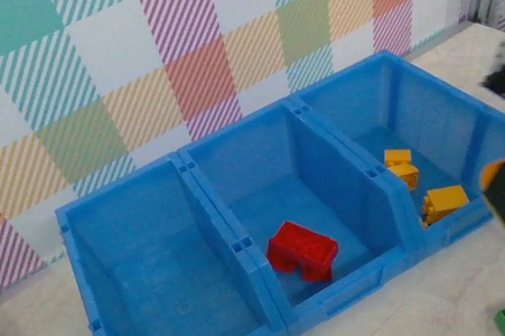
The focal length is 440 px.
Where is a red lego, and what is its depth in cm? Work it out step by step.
Pixel: (297, 245)
Endpoints: (270, 240), (330, 263)
Span in the image = √((330 - 270)² + (263 - 240)²) = 64 px
Actual span ≈ 6.8 cm
Depth = focal length · actual span / span in the image = 440 · 6.8 / 64 = 46.8 cm
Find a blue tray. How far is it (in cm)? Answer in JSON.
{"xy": [187, 302], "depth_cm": 50.8}
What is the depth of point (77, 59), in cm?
48.8
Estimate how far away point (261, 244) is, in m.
0.540
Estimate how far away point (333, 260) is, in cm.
50.5
